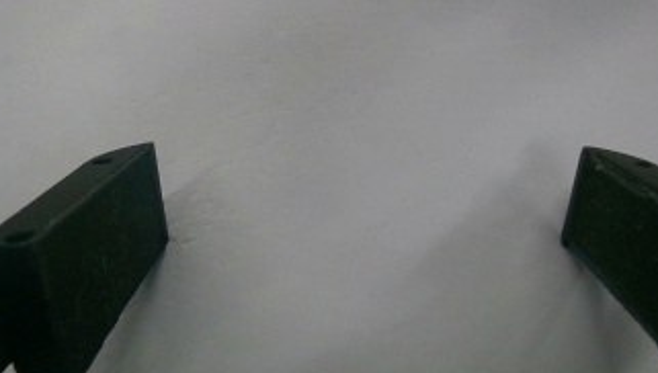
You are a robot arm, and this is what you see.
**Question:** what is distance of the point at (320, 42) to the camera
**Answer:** It's 12.2 centimeters away.

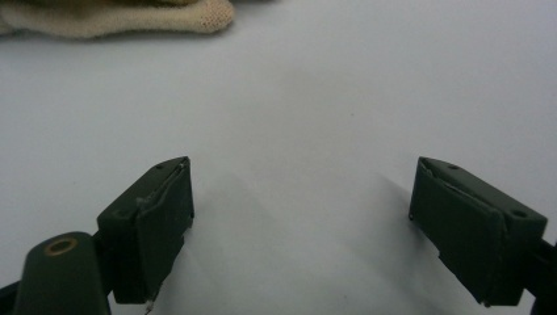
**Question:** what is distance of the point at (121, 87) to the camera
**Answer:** It's 13.5 centimeters away.

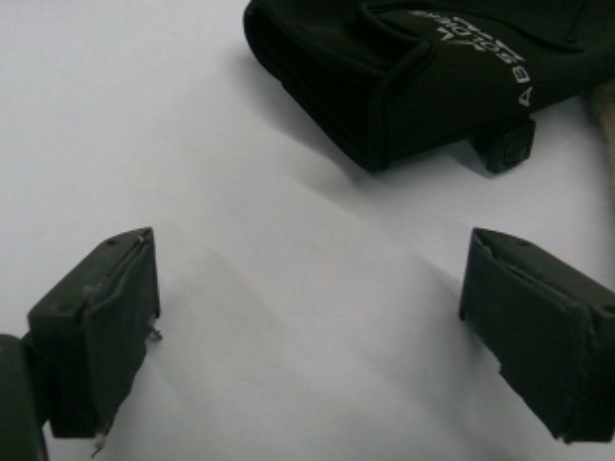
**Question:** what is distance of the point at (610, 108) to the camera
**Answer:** It's 14.0 centimeters away.

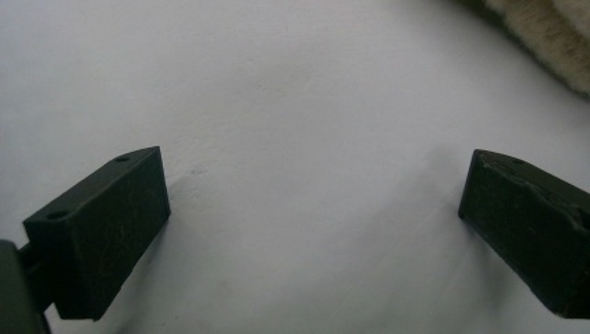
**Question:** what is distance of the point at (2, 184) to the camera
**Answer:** It's 10.1 centimeters away.

